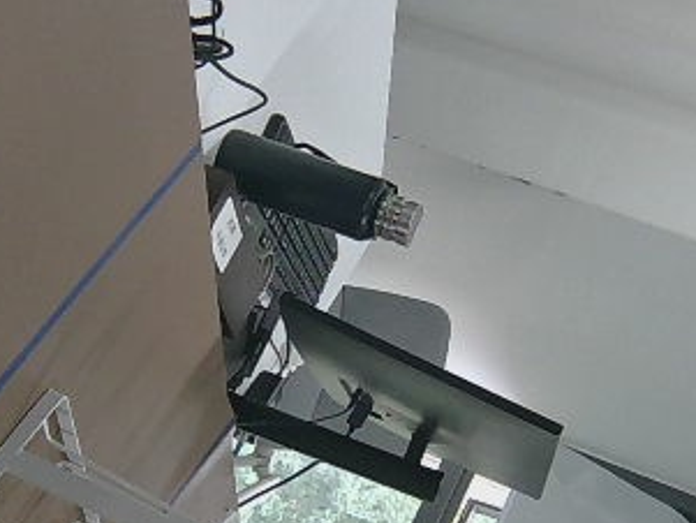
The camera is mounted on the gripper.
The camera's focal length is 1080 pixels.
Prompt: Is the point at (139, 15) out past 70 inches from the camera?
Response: No.

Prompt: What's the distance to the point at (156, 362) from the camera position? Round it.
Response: The point at (156, 362) lies at roughly 37 inches from the camera.

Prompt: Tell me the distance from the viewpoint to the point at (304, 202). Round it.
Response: Seen from the camera, the point at (304, 202) lies at a depth of 45 inches.

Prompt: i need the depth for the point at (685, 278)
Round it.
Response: The distance from the camera to the point at (685, 278) is 96 inches.

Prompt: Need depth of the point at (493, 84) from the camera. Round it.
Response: The z-distance from the camera to the point at (493, 84) is 104 inches.

